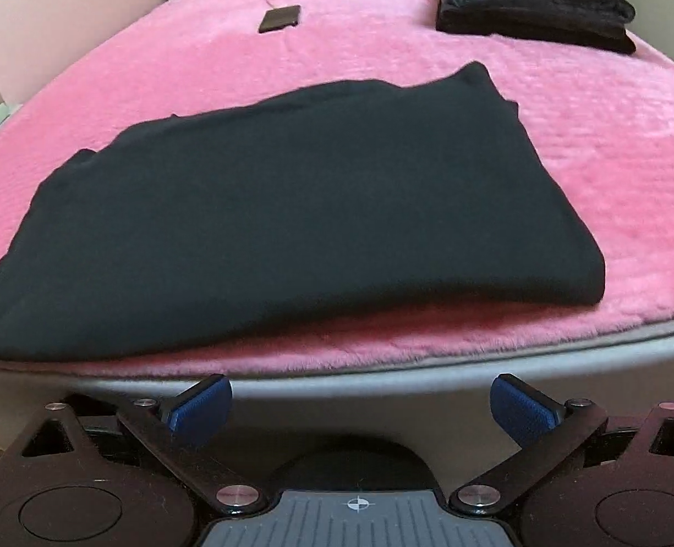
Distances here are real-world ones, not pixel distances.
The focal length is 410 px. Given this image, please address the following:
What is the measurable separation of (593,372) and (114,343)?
0.746 ft

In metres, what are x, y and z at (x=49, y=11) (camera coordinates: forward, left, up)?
(0.879, 0.940, 0.848)

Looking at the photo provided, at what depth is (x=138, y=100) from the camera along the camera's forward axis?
0.437 metres

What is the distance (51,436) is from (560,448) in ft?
0.352

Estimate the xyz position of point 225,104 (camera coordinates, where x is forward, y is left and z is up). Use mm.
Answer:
(364, 108, 163)

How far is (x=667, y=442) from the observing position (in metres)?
0.062

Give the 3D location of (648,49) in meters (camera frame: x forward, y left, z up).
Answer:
(0.395, -0.443, 0.326)

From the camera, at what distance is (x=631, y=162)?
0.222 meters

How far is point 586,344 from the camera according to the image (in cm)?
15.3

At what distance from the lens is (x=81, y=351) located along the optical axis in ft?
0.608

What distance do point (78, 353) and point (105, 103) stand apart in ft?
1.436

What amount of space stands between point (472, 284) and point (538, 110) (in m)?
0.198

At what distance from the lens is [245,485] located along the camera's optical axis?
0.060 m

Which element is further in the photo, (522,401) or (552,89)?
(552,89)

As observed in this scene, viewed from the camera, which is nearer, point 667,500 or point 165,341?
point 667,500

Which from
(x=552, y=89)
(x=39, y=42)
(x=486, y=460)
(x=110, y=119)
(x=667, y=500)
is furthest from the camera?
(x=39, y=42)

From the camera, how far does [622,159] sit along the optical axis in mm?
225

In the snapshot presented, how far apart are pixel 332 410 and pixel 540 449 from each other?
10.8 cm

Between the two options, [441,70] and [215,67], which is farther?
[215,67]

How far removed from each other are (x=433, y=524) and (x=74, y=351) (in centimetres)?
20.6

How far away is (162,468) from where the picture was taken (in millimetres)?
66

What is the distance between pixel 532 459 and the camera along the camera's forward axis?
0.210 ft

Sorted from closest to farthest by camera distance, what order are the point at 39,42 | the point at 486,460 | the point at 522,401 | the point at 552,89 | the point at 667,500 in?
the point at 667,500, the point at 522,401, the point at 486,460, the point at 552,89, the point at 39,42
